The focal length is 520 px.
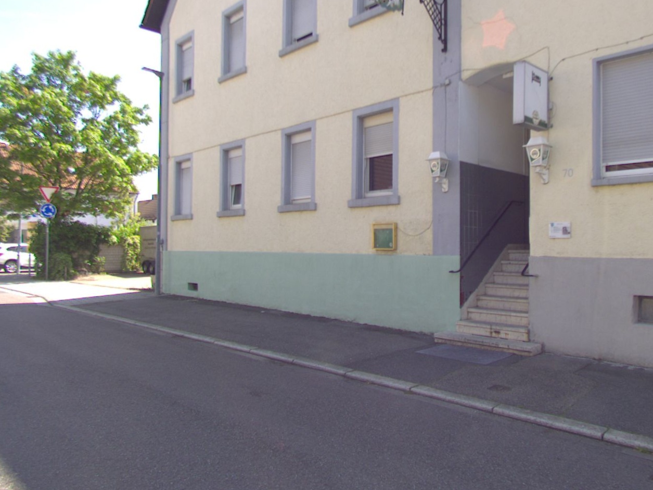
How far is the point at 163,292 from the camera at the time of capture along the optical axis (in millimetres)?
15935

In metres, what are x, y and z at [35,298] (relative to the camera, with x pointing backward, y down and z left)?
(-16.94, 1.57, 8.83)

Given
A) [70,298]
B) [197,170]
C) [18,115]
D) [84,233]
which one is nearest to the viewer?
[197,170]

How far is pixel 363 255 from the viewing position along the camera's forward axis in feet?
30.7

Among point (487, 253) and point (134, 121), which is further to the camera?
point (134, 121)

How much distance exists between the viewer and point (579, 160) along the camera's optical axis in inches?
253

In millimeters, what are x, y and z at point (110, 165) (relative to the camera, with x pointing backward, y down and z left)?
(-23819, -3390, 9385)

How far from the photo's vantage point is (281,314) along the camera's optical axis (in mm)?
11004

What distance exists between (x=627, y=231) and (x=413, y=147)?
3.69 meters

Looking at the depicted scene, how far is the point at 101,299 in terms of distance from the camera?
15456 millimetres

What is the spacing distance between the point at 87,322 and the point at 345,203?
5.85m

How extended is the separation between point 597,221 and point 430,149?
2.93 meters

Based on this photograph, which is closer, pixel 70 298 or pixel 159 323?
pixel 159 323

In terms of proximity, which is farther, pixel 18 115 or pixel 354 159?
pixel 18 115

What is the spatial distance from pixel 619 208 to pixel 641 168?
552 mm

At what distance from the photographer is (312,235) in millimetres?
10599

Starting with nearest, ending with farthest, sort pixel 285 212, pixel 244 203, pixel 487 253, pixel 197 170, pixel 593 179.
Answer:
pixel 593 179
pixel 487 253
pixel 285 212
pixel 244 203
pixel 197 170

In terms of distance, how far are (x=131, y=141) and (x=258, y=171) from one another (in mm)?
19036

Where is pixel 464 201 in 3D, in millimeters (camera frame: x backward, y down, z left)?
(-7861, -663, -2148)

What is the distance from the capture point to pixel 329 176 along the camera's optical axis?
10214mm

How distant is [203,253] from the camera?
14.1 metres

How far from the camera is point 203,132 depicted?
46.8 feet

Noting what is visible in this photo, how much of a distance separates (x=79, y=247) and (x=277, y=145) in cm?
1807
